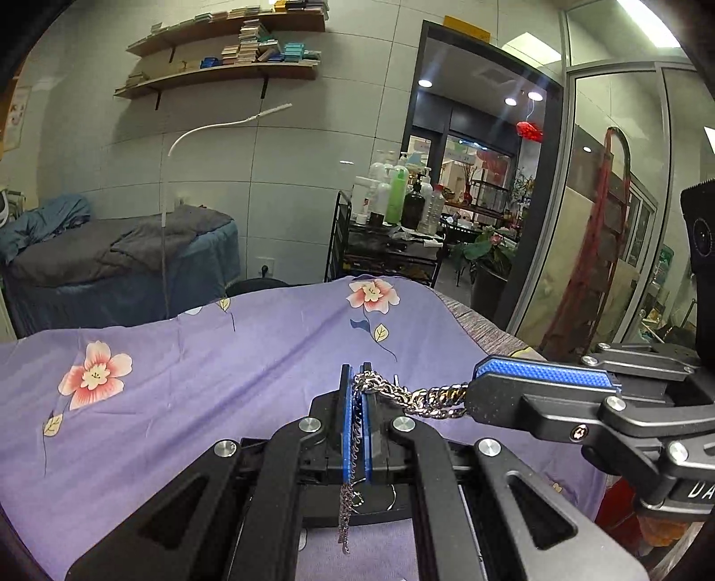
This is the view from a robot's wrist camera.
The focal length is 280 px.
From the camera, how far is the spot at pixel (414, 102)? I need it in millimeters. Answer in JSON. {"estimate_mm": 1088}
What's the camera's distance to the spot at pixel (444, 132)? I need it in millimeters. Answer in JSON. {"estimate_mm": 3480}
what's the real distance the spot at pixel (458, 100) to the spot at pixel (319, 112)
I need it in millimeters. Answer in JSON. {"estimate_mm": 3536}
